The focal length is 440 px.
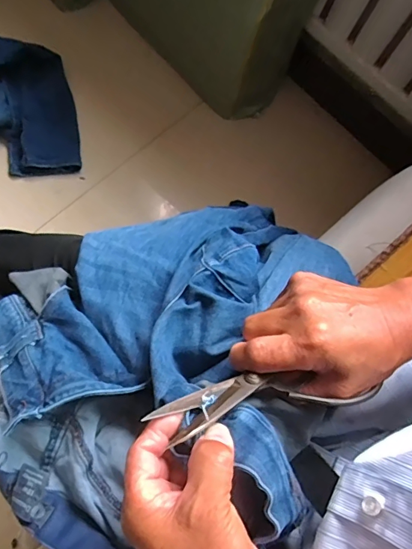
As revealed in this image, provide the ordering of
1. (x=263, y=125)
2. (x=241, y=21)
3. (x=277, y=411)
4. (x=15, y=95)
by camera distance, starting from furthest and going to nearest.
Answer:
(x=263, y=125)
(x=15, y=95)
(x=241, y=21)
(x=277, y=411)

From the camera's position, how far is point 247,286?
17.18 inches

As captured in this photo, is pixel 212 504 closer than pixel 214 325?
Yes

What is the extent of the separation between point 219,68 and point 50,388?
83.2cm

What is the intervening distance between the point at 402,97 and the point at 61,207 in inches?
29.90

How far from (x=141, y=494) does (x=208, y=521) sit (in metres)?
0.05

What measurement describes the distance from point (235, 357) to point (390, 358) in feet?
0.38

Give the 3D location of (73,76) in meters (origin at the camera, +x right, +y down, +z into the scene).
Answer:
(-0.351, -0.514, 1.143)

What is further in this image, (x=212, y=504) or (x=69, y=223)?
(x=69, y=223)

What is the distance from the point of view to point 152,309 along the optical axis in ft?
1.49

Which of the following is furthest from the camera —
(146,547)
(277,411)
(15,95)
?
(15,95)

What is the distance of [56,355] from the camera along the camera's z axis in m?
0.43

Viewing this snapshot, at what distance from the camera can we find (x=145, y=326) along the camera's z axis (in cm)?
44.6

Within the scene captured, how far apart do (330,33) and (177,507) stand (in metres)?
1.02

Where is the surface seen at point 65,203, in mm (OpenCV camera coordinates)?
(-337, -167, 1013)

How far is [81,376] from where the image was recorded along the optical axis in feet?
1.31

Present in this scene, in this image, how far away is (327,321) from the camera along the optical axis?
33.4 centimetres

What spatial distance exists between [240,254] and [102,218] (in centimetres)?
67.9

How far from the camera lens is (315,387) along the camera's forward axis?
0.35 metres

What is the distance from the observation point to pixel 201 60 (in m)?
1.00

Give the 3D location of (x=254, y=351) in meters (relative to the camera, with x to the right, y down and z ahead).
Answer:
(0.036, 0.060, 0.337)

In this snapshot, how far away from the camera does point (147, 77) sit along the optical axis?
3.722ft

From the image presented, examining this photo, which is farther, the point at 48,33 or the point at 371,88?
the point at 48,33
